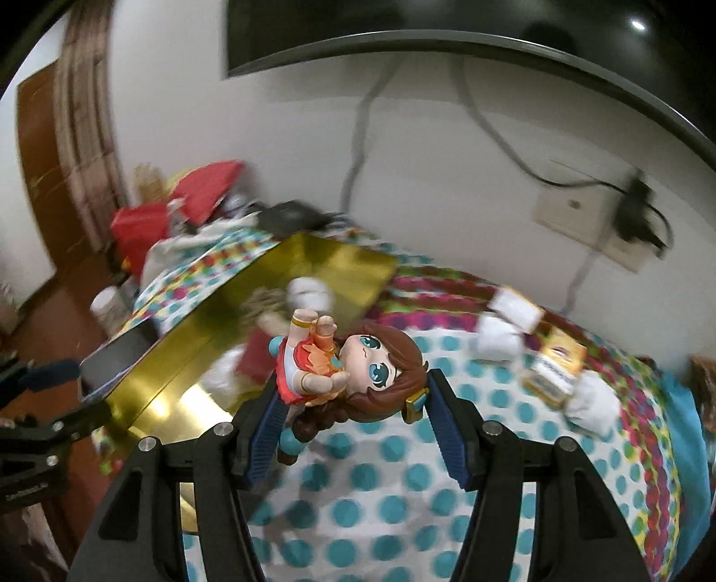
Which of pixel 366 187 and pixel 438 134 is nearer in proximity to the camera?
pixel 438 134

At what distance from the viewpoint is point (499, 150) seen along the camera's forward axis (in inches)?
11.87

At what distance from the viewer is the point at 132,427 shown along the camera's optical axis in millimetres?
214

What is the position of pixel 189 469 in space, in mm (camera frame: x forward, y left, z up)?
(60, 48, -48)

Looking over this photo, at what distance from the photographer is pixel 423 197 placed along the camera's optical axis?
39.8cm

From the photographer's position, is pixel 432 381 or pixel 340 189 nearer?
pixel 432 381

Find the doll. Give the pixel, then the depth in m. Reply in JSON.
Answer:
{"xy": [358, 372], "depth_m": 0.106}

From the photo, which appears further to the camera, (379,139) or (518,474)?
(379,139)

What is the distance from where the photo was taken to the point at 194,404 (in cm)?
25.5

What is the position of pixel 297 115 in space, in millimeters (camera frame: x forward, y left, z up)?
(383, 94, 323)

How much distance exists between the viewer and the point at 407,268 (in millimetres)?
469

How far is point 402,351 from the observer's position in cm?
11.4

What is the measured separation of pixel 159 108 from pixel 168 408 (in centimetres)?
73.1

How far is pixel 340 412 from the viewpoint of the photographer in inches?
4.15

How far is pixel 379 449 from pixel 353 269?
0.914ft

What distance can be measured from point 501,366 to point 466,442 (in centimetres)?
29.5

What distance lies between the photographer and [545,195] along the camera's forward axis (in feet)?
1.001

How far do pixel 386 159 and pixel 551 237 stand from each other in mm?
283
